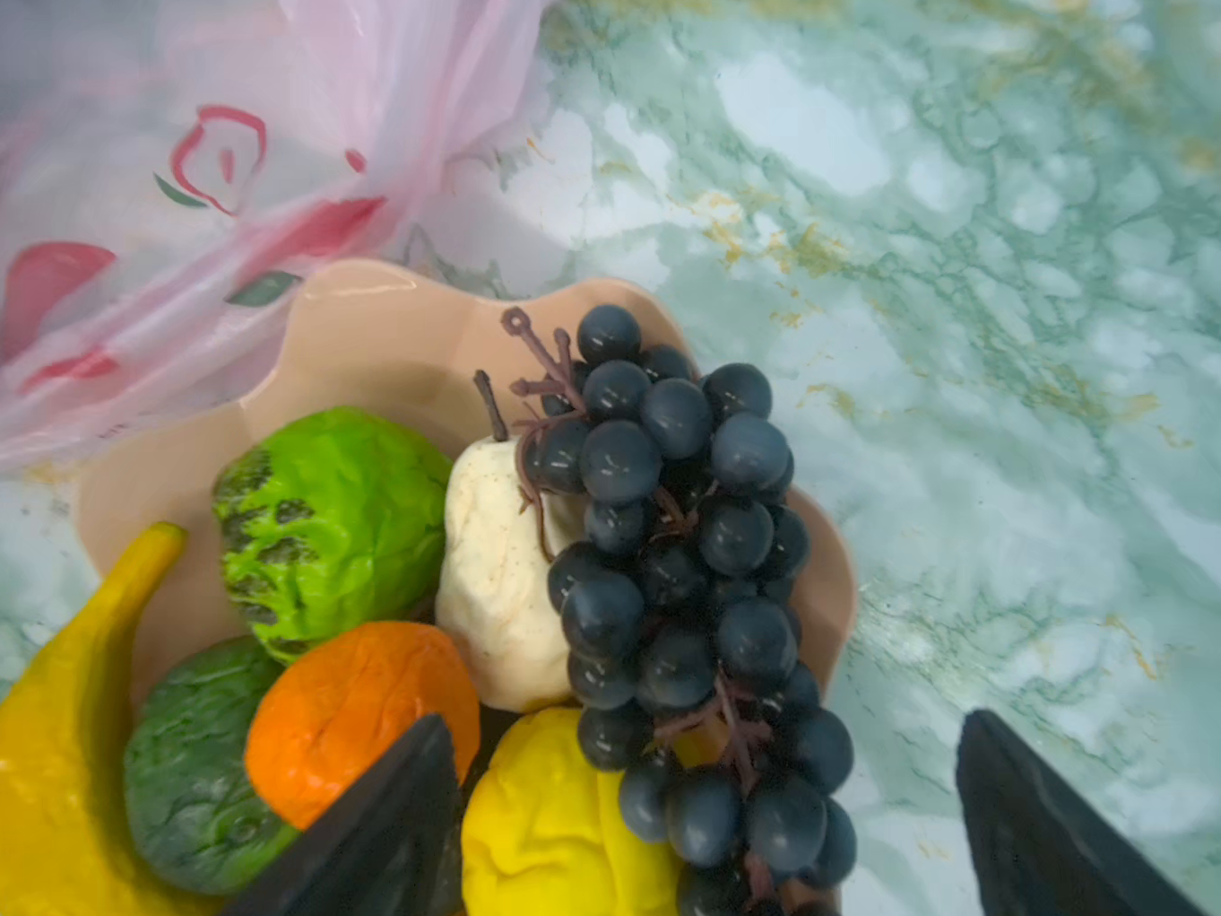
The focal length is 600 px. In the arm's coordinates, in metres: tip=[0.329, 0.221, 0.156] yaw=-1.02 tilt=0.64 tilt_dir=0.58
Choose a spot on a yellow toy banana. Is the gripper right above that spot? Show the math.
Yellow toy banana: at (83, 896)
Going straight down, the gripper lands at: (695, 674)
Gap right in the image ≈ -0.160 m
Gap up in the image ≈ -0.058 m
Image right, in the arm's axes = (cos(yaw), sin(yaw)) = (cos(-1.02), sin(-1.02)) = (0.523, -0.852)
Image up, in the arm's axes = (-sin(yaw), cos(yaw)) = (0.852, 0.523)
Move = gap right · image right + gap up · image up = -0.160 · (0.523, -0.852) + (-0.058) · (0.852, 0.523) = (-0.133, 0.106) m
Goal = tip + move = (0.329, 0.221) + (-0.133, 0.106) = (0.196, 0.327) m
Length of the move = √((-0.133)² + 0.106²) = 0.170 m
Lined up (within 0.02 m)? 0.170 ≥ 0.02, so no
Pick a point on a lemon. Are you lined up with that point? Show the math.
Lemon: at (567, 885)
Going straight down, the gripper lands at: (695, 674)
Gap right in the image ≈ -0.032 m
Gap up in the image ≈ -0.053 m
Image right, in the arm's axes = (cos(yaw), sin(yaw)) = (cos(-1.02), sin(-1.02)) = (0.523, -0.852)
Image up, in the arm's axes = (-sin(yaw), cos(yaw)) = (0.852, 0.523)
Move = gap right · image right + gap up · image up = -0.032 · (0.523, -0.852) + (-0.053) · (0.852, 0.523) = (-0.062, 0.000) m
Goal = tip + move = (0.329, 0.221) + (-0.062, 0.000) = (0.267, 0.221) m
Length of the move = √((-0.062)² + 0.000²) = 0.062 m
Lined up (within 0.02 m)? 0.062 ≥ 0.02, so no
